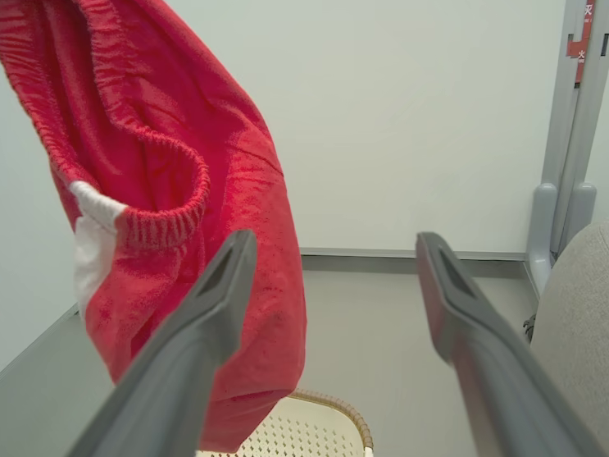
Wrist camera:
How far from the camera would you say the spot at pixel (324,331) is?
Approximately 81 cm.
How far from the camera would you say the spot at pixel (605,90) is?
Approximately 63 cm.
How far from the camera would you say the spot at pixel (33,435) is?
Approximately 70 cm.
How far from the camera would you say the spot at pixel (448,299) is?
Approximately 8 cm.
How far from the camera would you say the spot at pixel (17,355) is?
Approximately 74 cm.
How far from the camera would you say the spot at pixel (29,13) is?
Approximately 14 cm.
